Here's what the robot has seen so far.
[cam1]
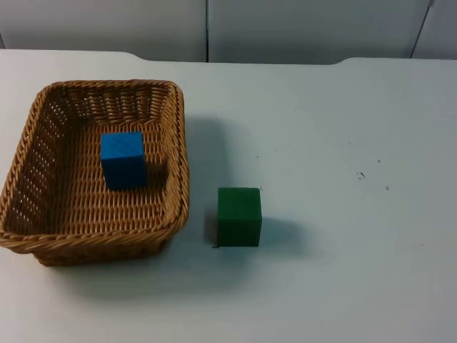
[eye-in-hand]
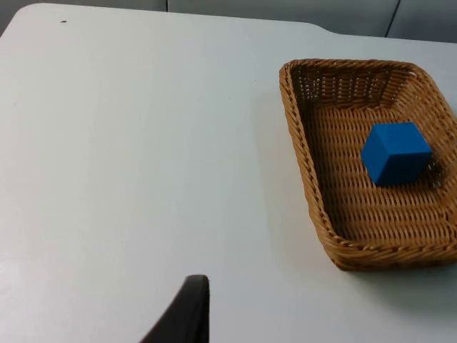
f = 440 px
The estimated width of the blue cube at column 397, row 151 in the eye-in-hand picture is 3.1 in.
